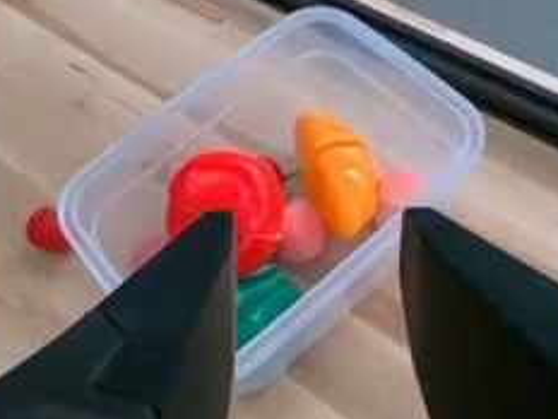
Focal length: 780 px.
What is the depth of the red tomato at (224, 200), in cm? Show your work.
True span ≈ 5.5 cm
Edge pixels: (179, 173), (281, 236)
Span in the image = √((281 - 179)² + (236 - 173)²) = 120 px
Depth = focal length × true span / span in the image = 780 × 5.5 / 120 = 35.8 cm
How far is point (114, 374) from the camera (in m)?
0.06
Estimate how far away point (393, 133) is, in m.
0.45
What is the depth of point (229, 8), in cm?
52.7
